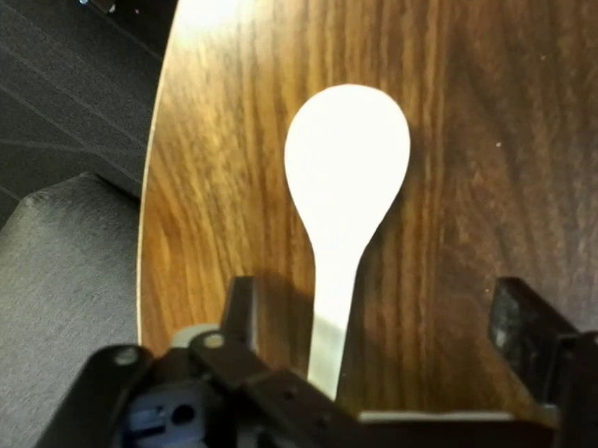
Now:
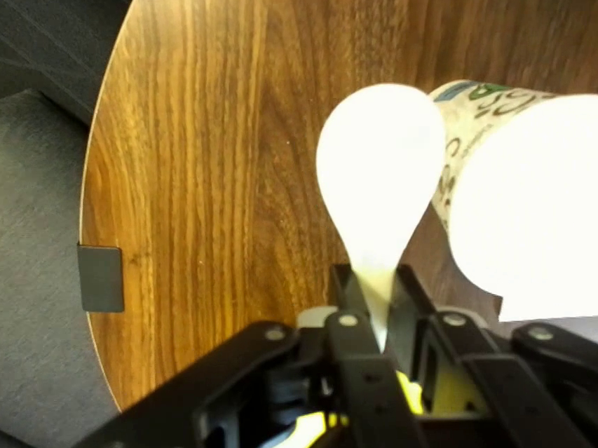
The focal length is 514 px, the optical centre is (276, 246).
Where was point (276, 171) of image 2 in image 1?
[477, 200]
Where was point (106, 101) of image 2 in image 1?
[170, 107]
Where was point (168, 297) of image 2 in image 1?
hidden
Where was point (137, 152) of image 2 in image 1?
[228, 193]
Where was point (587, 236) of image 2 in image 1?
out of view
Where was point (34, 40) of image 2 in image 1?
[87, 123]
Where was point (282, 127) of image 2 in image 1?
[487, 117]
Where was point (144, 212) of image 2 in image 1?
hidden
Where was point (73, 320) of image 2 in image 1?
hidden
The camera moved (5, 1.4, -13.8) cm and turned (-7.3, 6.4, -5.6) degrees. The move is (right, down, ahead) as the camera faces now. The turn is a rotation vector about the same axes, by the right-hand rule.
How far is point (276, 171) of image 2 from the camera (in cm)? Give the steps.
Match in image 1: (477, 200)
Lens distortion: small
Corrected for the turn = (477, 200) rotated by (7.3, -6.4, 5.6) degrees = (423, 153)
Parallax in x = 423 - 276 = 147 px
Pixels from centre = 423 - 276 = 147 px
Depth = (focal length * move right - pixels from centre * move ahead) / parallax = (514 * 5 - 147 * (-13.8)) / 147 = (2570 - (-2028.6)) / 147 = 4598.6 / 147 = 31.3 cm
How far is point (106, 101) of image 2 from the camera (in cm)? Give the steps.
Match in image 1: (170, 107)
Lens distortion: small
Corrected for the turn = (170, 107) rotated by (7.3, -6.4, 5.6) degrees = (121, 15)
Parallax in y = 15 - 101 = -86 px
Pixels from centre = 15 - 246 = -231 px
Depth = (focal length * move down - pixels from centre * move ahead) / parallax = (514 * 1.4 - (-231) * (-13.8)) / (-86) = (719.6 - 3187.8) / (-86) = -2468.2 / (-86) = 28.7 cm
